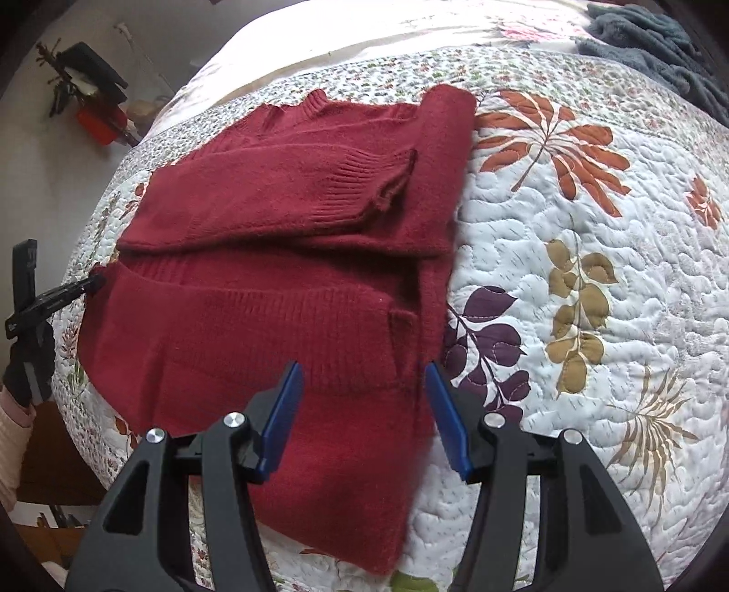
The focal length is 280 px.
the camera and the spot at 455,441 less than 5.8 inches apart? True or false?
true
the camera and the spot at 162,418 less than 5 inches apart? True or false?
false
the camera and the spot at 274,215 less than 20 inches apart? True or false?
true
the camera and the spot at 419,180 less than 5 inches apart? True or false?
false
the camera and the spot at 182,480 less than 1 inch apart? True or false?
false
the camera and the spot at 199,95 less than 10 inches apart? True or false?
false
Please tell me the depth of the spot at 393,344 as seen from the camera. (Unit: inches) Leave out the unit.
6.4
how far is it the spot at 199,95 to the spot at 162,418
(Unit: inches) Leave out the unit.
33.1
